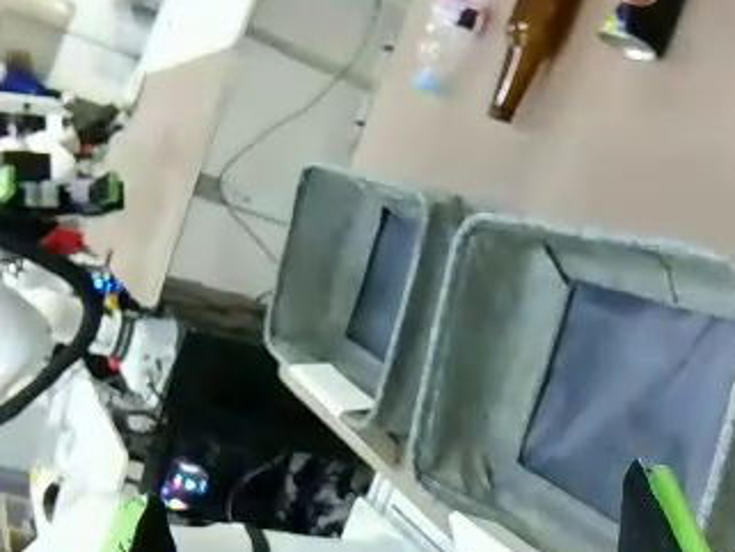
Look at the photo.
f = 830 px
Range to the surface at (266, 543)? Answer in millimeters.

908

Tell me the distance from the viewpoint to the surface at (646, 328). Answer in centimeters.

58.3

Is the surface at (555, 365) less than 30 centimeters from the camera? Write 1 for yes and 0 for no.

0

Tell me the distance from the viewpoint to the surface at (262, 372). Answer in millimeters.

2022

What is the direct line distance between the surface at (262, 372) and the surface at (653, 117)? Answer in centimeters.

150.6

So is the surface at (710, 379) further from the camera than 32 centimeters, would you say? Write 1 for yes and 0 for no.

1

